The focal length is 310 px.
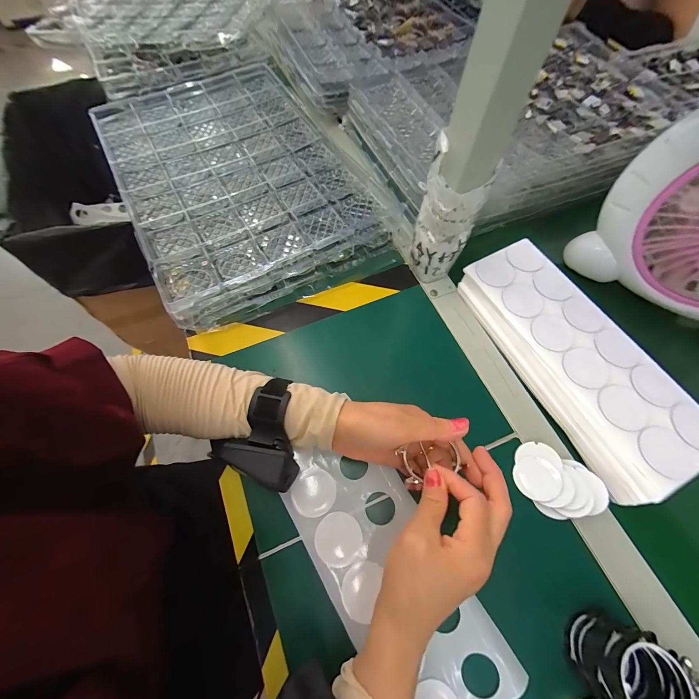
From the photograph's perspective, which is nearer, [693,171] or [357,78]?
[693,171]

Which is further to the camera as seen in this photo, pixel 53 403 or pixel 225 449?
pixel 225 449

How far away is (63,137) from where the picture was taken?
2.938 ft

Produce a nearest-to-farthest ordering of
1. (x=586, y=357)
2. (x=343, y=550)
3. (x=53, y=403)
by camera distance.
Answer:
1. (x=53, y=403)
2. (x=343, y=550)
3. (x=586, y=357)

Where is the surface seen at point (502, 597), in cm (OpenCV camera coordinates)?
(16.8, 27.3, 34.1)

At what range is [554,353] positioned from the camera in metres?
0.323

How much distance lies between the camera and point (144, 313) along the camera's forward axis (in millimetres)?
822

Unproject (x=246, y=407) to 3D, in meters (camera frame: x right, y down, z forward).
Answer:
(-0.093, 0.053, 0.279)

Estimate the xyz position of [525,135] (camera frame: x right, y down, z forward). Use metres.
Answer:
(0.249, -0.303, 0.436)

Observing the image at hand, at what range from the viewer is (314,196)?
0.425 meters

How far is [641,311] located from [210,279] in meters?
0.581

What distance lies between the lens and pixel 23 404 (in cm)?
18.0

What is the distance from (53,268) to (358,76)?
689 mm

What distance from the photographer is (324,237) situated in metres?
0.389

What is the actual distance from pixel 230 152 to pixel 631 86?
621 millimetres

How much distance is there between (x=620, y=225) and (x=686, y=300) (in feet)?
0.399

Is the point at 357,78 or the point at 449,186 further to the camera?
the point at 357,78

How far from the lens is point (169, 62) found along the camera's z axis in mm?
534

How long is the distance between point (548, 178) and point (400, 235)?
20.3 centimetres

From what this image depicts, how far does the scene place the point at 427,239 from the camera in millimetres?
351

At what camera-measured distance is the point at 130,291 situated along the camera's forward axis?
76.6 centimetres

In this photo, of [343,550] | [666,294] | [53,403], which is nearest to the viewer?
[53,403]

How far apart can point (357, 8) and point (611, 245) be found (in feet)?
2.098
